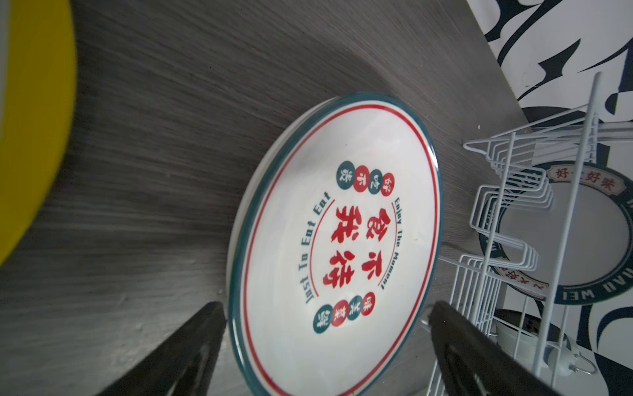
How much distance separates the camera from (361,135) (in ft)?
0.49

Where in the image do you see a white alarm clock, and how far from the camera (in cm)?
(514,335), 44.9 cm

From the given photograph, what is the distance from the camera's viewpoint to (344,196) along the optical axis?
155mm

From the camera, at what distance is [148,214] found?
0.340ft

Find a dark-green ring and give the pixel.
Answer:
[600, 239]

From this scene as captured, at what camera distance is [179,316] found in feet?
0.38

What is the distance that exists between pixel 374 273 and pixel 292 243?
93 mm

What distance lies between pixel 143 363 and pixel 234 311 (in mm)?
36

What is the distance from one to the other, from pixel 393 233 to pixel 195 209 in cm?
15.4

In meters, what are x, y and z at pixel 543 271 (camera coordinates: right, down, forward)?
(0.296, 0.102, 0.296)

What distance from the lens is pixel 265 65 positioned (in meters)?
0.13

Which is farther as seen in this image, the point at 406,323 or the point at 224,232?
the point at 406,323

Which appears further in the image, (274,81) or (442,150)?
(442,150)

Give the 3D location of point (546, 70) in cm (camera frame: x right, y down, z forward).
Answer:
(42.8, -21.5, 42.2)

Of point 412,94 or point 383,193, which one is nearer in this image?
point 383,193

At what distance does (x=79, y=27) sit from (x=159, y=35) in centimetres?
2.5

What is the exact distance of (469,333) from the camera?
70mm

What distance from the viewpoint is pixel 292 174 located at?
119 mm

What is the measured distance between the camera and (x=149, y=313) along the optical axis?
108mm
